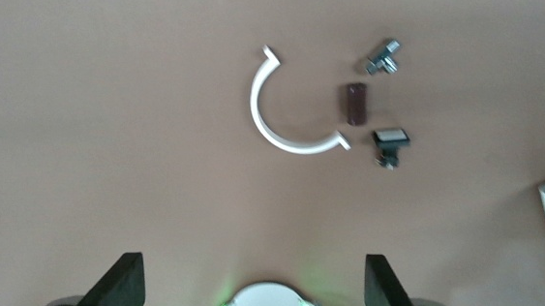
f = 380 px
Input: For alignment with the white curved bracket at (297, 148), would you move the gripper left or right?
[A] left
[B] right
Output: B
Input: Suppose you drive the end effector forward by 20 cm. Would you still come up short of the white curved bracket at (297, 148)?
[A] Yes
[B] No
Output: A
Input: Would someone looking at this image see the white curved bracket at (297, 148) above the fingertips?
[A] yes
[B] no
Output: A
